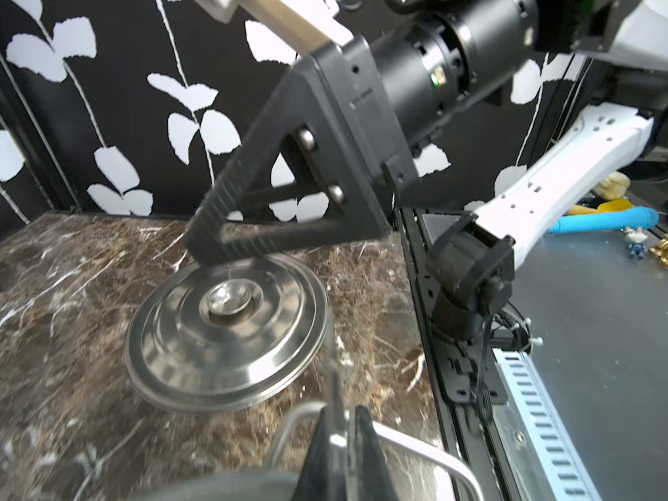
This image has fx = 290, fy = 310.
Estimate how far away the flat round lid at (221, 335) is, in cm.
36.0
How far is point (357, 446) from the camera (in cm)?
7.4
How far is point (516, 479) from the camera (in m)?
0.276
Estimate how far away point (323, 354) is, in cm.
37.0
